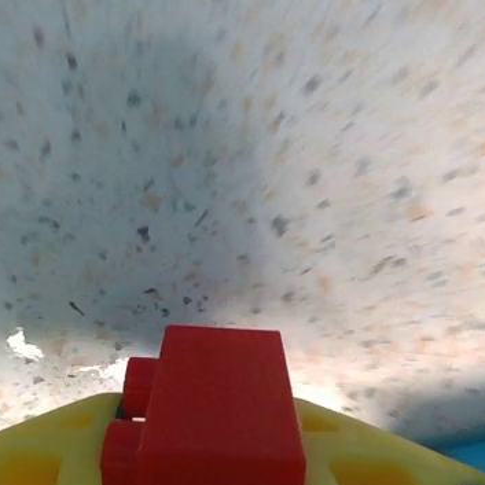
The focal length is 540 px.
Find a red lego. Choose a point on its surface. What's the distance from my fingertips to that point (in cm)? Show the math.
Where the fingertips would meet: pixel (199, 426), depth ≈ 9.3 cm
Red lego: pixel (212, 463), depth ≈ 6.4 cm
Ahead = object depth - fingertip depth = 6.4 - 9.3 = -2.9 cm
Right of the fingertips ≈ 0.1 cm
Down from the fingertips ≈ -0.6 cm
Total distance = √(ahead² + right² + down²) = √((-2.9)² + 0.1² + (-0.6)²) = 3.0 cm
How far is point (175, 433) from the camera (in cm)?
6.7
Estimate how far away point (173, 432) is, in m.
0.068
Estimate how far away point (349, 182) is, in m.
0.110
